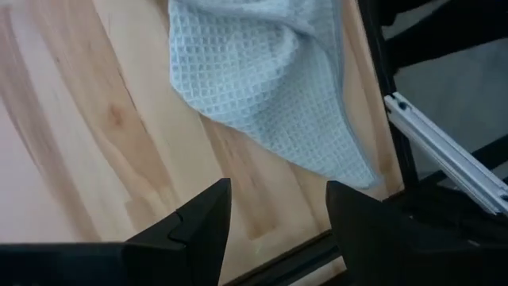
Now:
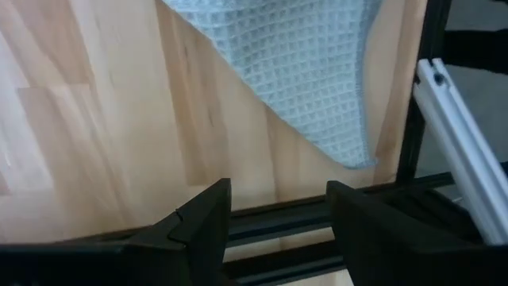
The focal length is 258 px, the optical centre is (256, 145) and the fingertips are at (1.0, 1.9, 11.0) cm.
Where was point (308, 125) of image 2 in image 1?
[324, 167]
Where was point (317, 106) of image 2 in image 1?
[325, 151]
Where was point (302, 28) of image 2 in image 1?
[298, 106]
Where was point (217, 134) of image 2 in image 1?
[261, 193]
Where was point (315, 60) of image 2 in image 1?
[314, 122]
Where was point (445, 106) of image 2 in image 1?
[415, 123]
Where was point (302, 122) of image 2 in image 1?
[318, 166]
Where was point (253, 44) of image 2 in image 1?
[271, 126]
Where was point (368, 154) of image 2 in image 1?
[375, 174]
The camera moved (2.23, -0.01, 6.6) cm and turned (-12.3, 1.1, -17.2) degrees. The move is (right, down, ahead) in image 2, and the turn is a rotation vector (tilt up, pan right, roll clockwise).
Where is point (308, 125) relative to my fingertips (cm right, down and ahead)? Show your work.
Same point in image 1: (324, 167)
Lens distortion: small
Without the rotation = (324, 167) rotated by (12.3, -1.1, 17.2) degrees = (317, 131)
Disparity in x = 317 − 308 = 9 px, too small to triangulate
Depth by eye ≈ 18.4 cm
Right of the camera = (x − centre x) × depth ÷ focal length = (308 − 256) × 18.4 ÷ 258 = 3.7 cm
Down from the camera = (y − centre y) × depth ÷ focal length = (125 − 145) × 18.4 ÷ 258 = -1.4 cm
From the fingertips = (right, down, depth) − fingertips = (3.7, -1.4, 18.4) − (1.0, 1.9, 11.0) = (2.7, -3.3, 7.4) cm
Between the fingers? no
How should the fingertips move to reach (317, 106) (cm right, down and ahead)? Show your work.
Same point in image 1: (325, 151)
Lens distortion: small
Without the rotation = (325, 151) rotated by (12.3, -1.1, 17.2) degrees = (324, 116)
Disparity in y = 116 − 106 = 10 px
Pixels from centre = 116 − 145 = -29 px
Depth = (focal length × move down − pixels from centre × move ahead) ÷ disparity = (258 × (-0.01) − (-29) × 6.6) ÷ 10 = (-2.58 − (-191.4)) ÷ 10 = 188.82 ÷ 10 = 18.9 cm
Right of the camera = (x − centre x) × depth ÷ focal length = (317 − 256) × 18.9 ÷ 258 = 4.5 cm
Down from the camera = (y − centre y) × depth ÷ focal length = (106 − 145) × 18.9 ÷ 258 = -2.9 cm
From the fingertips = (right, down, depth) − fingertips = (4.5, -2.9, 18.9) − (1.0, 1.9, 11.0) = (3.5, -4.8, 7.9) cm
Between the fingers? no
